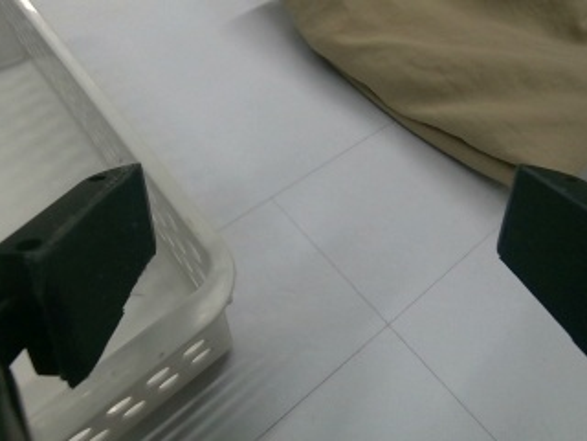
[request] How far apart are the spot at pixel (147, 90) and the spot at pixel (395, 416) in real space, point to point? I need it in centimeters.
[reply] 24.6 centimetres
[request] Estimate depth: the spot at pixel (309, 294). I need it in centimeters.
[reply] 19.4 centimetres
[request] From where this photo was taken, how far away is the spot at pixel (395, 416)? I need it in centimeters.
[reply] 16.5 centimetres
